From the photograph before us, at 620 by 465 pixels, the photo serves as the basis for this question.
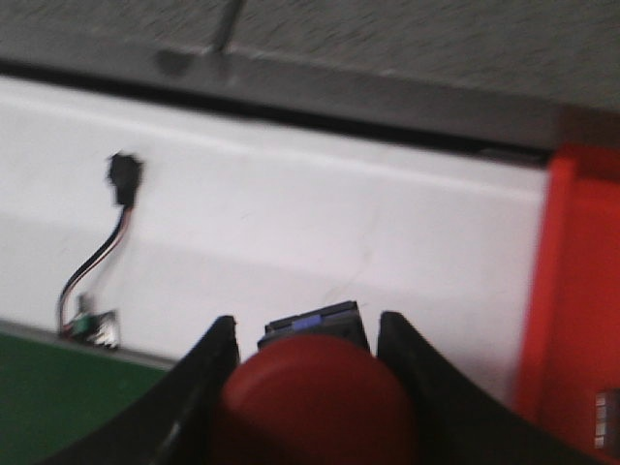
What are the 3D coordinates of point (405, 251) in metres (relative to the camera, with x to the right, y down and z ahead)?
(0.068, 0.021, 0.329)

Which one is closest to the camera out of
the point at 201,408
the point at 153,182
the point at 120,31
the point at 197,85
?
the point at 201,408

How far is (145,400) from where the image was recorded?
77 millimetres

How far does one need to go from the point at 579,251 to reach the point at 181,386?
1.009 feet

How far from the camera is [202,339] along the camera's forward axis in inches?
3.86

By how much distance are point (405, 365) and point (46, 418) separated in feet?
0.79

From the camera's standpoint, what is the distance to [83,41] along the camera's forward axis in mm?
305

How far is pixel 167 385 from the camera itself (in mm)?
82

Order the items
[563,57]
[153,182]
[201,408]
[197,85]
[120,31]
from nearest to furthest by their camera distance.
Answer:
[201,408], [563,57], [120,31], [197,85], [153,182]

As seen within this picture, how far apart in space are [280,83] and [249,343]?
171mm

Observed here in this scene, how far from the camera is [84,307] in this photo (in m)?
0.34

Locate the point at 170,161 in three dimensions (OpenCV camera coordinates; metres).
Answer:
(-0.106, -0.046, 0.369)

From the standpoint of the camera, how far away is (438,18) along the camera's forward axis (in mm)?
270

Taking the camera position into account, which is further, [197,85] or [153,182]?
[153,182]

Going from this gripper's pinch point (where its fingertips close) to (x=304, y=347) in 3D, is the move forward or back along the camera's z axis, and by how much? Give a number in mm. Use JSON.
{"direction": "back", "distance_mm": 31}

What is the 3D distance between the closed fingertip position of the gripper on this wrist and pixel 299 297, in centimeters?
21.3

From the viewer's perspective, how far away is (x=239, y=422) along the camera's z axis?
8.1 centimetres

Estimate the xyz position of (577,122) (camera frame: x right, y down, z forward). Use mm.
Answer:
(149, -54, 264)

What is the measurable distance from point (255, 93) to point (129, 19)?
86mm

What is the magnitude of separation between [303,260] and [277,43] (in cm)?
14.4

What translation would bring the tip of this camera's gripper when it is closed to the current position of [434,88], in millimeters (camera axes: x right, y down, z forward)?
(68, -106, 150)

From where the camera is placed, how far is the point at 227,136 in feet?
1.22

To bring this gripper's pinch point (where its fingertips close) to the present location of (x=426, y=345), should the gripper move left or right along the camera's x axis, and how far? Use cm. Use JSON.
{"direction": "right", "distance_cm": 2.1}

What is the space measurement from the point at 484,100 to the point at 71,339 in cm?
30.1

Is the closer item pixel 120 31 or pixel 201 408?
pixel 201 408

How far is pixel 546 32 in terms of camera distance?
26.1 centimetres

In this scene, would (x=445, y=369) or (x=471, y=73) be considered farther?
(x=471, y=73)
